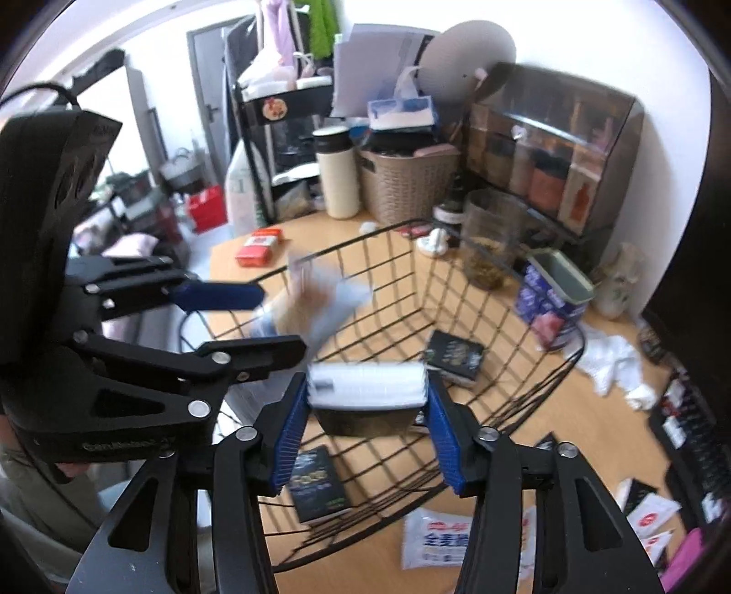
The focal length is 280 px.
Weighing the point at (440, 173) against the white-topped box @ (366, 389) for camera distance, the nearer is the white-topped box @ (366, 389).
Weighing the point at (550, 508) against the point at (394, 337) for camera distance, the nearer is the point at (550, 508).
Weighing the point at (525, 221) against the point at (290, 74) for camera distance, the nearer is the point at (525, 221).
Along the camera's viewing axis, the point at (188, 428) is 6.6 centimetres out.
